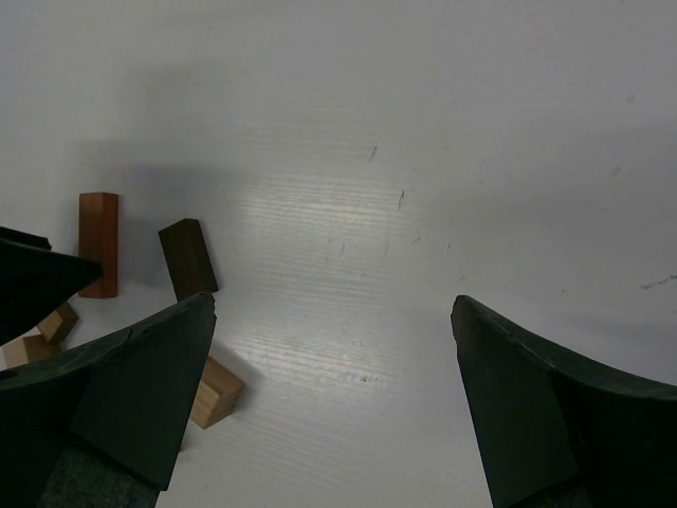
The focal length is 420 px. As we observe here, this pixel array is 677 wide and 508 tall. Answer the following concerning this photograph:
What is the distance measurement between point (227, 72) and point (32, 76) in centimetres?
22.9

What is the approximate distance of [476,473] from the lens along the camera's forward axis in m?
0.252

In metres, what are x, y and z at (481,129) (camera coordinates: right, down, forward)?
(0.082, -0.075, 0.253)

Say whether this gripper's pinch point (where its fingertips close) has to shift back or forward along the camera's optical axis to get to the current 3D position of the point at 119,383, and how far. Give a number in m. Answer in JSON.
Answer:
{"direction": "back", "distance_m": 0.060}

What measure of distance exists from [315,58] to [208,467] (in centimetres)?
31.7

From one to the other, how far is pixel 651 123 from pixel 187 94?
1.040ft

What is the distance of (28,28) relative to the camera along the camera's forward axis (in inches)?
15.72

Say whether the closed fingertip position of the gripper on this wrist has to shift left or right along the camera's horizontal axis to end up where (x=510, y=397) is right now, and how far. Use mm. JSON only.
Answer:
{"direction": "right", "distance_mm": 43}

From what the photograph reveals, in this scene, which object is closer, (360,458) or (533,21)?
(533,21)

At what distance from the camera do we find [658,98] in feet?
0.728

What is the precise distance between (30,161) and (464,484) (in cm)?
46.5

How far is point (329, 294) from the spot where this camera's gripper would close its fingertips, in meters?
0.138

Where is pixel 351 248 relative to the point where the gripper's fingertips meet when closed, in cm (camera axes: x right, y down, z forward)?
(0.9, -2.1, 13.3)

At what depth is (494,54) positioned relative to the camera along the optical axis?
25.1cm

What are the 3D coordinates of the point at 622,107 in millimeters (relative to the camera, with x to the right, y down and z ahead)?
(152, -80, 228)

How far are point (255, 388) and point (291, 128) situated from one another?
192 mm

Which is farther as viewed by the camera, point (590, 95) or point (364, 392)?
point (364, 392)

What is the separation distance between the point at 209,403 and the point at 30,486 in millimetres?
230

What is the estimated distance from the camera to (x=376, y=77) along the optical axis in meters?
0.277

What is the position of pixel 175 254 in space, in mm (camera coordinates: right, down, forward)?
(-131, 2, 316)

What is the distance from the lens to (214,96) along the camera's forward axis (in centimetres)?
32.2

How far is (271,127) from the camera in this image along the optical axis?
30.4cm

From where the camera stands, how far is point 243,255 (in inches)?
12.25

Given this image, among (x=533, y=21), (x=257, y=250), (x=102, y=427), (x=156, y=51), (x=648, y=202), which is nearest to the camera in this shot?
(x=102, y=427)

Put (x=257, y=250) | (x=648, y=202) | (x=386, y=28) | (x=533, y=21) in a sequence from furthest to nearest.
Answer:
(x=257, y=250)
(x=386, y=28)
(x=533, y=21)
(x=648, y=202)

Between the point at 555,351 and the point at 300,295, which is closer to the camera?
the point at 555,351

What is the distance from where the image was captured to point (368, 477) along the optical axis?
0.906 feet
